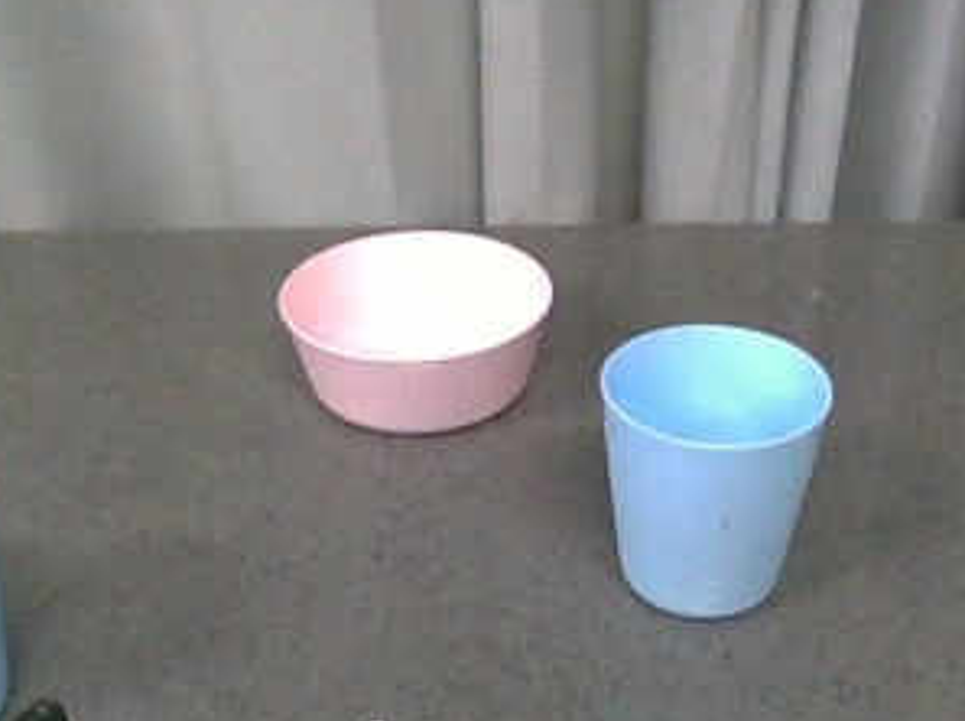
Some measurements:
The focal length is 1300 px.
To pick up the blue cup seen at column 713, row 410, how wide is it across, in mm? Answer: Around 65 millimeters across.
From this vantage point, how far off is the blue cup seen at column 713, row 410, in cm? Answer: 47.7 centimeters from the camera.
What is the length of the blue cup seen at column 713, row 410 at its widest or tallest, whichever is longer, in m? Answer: I'd say 0.104 meters.
